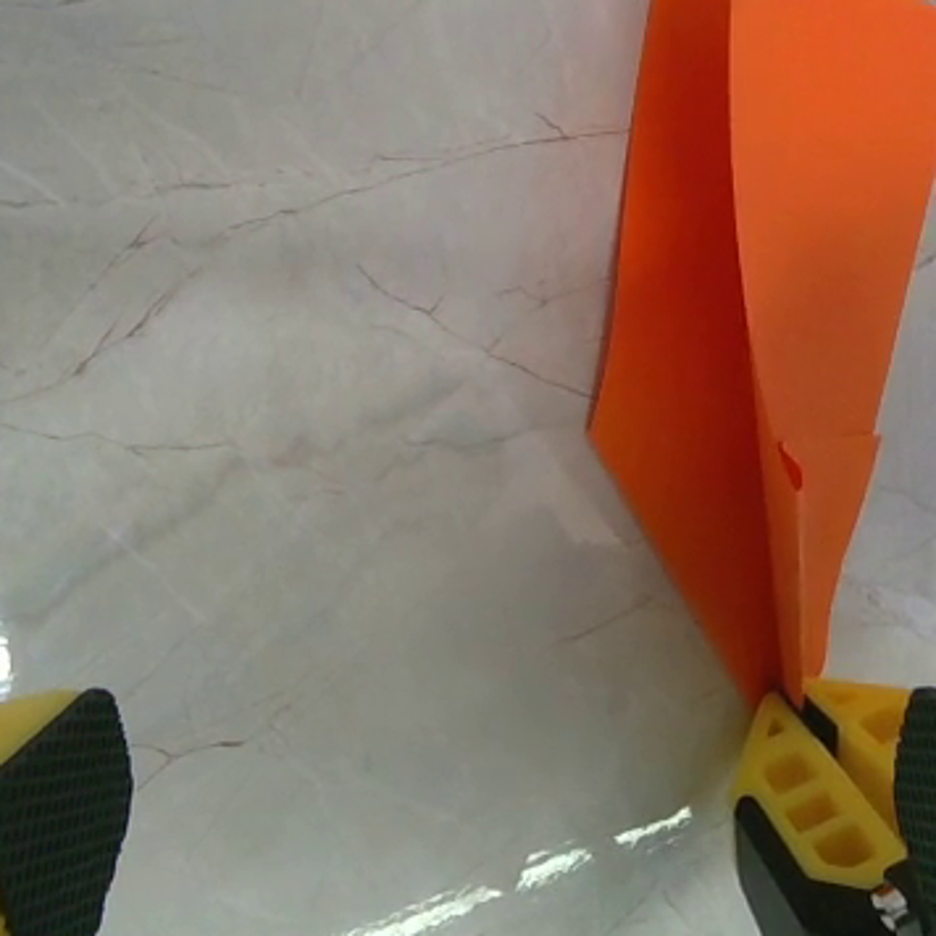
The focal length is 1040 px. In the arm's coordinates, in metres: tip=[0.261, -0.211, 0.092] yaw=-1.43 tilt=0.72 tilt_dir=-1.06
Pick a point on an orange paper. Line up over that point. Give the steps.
Orange paper: pixel (797, 82)
Spot straight below the gripper: (177, 507)
Gap right in the picture ≈ 0.133 m
Gap up in the picture ≈ 0.062 m
Picture right, in the arm's axes = (cos(yaw), sin(yaw)) = (cos(-1.43), sin(-1.43)) = (0.140, -0.990)
Picture up, in the arm's axes = (-sin(yaw), cos(yaw)) = (0.990, 0.140)
Move = gap right * picture right + gap up * picture up = 0.133 * (0.140, -0.990) + 0.062 * (0.990, 0.140) = (0.080, -0.123) m
Goal = tip + move = (0.261, -0.211) + (0.080, -0.123) = (0.341, -0.334) m
Length of the move = sqrt(0.080^2 + (-0.123)^2) = 0.147 m
Lined up to begin with (within 0.02 m)? 0.147 >= 0.02, so no
